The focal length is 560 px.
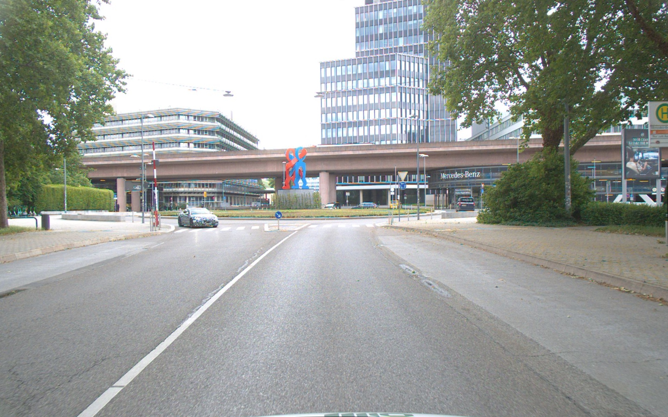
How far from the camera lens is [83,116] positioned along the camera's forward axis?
1342 inches

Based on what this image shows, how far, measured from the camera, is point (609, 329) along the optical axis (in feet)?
22.7

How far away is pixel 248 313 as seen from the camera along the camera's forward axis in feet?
26.4

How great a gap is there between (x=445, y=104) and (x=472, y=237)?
55.2ft

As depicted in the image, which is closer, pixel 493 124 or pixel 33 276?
pixel 33 276

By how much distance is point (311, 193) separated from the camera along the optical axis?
6937 centimetres

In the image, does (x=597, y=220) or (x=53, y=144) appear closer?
(x=597, y=220)

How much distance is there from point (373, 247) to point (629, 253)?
8.88 m

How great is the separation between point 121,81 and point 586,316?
34340 mm

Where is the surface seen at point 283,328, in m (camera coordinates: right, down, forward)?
(-0.71, 1.48, 7.08)

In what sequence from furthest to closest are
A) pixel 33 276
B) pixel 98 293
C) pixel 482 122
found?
pixel 482 122 > pixel 33 276 > pixel 98 293

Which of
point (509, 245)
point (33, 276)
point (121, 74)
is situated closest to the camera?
point (33, 276)

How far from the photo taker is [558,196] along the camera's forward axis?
3282cm

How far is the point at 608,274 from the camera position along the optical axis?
1064 centimetres

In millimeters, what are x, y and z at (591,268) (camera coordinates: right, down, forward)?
(5139, 1228, 11454)

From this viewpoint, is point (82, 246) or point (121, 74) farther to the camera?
point (121, 74)

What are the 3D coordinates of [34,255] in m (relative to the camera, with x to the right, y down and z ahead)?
(-10.21, 1.63, 18.83)

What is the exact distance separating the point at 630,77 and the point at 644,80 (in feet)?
12.1

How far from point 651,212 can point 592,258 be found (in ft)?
45.9

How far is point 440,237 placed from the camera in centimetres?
2506

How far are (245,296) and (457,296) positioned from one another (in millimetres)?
3672

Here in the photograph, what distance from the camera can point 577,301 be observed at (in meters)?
8.85

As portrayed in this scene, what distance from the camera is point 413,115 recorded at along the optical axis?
46786 mm
